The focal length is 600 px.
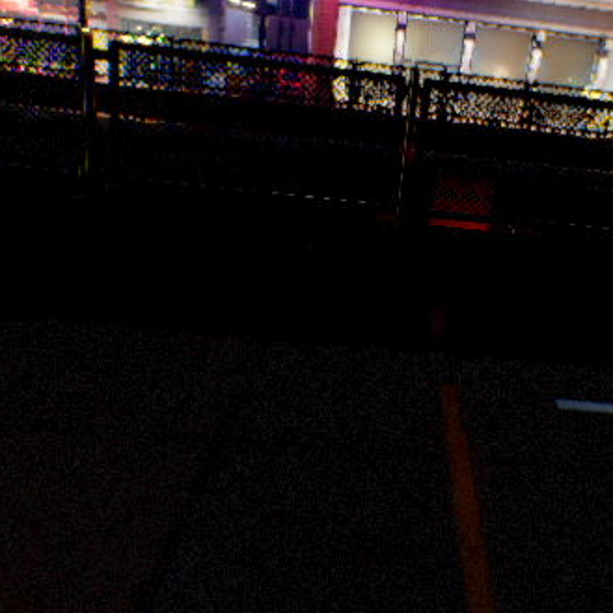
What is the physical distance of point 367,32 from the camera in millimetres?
29826

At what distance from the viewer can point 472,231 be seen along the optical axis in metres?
5.00

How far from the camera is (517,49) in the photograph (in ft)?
94.7

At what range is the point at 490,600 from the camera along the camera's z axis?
2830mm

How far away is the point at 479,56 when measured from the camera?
96.2 ft

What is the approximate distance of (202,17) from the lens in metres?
24.0

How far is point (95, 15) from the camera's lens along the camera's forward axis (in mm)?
25360

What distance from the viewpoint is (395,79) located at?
4605 mm

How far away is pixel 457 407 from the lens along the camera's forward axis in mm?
4240
